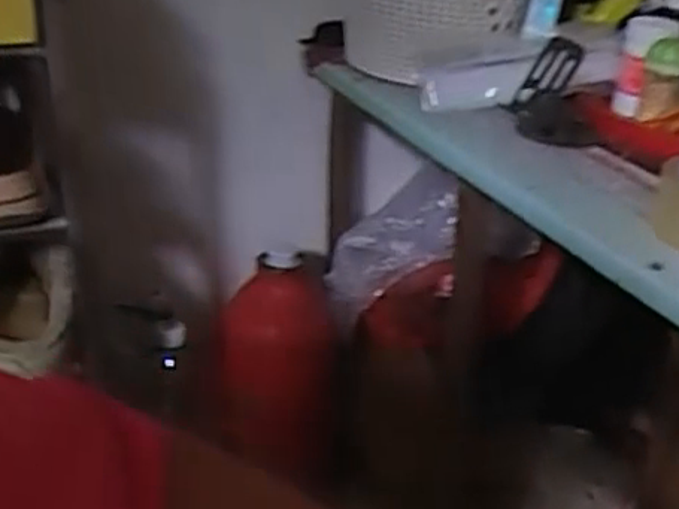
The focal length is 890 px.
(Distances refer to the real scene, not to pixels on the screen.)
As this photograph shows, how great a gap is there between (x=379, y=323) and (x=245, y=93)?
34.6 centimetres

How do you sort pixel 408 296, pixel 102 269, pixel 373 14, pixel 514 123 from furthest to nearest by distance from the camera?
pixel 102 269 > pixel 408 296 > pixel 373 14 > pixel 514 123

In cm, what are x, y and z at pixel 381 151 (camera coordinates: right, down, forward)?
(5.3, -12.8, 112.3)

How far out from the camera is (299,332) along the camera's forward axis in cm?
110.0

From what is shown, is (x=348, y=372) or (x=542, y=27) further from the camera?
(x=348, y=372)

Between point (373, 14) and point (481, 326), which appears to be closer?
point (373, 14)

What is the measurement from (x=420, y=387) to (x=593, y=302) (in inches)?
9.24

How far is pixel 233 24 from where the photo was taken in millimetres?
1085

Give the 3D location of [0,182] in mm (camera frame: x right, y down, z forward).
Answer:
(-267, -56, 732)

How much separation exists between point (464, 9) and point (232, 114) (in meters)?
0.388

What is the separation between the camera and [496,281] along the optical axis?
104.7cm

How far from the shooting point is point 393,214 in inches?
43.53

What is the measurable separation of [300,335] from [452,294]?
194 millimetres

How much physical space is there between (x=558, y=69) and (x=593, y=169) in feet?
0.369

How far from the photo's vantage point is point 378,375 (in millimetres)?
1100

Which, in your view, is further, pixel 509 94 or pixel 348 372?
pixel 348 372

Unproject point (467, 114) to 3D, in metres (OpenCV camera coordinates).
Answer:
(0.126, -0.137, 0.877)

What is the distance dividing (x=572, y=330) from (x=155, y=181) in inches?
20.93

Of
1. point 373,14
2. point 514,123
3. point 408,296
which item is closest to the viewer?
point 514,123

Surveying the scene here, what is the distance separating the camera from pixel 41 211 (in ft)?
2.496

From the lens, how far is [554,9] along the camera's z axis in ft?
3.064

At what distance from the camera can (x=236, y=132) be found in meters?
1.206

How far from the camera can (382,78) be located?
93.6 cm
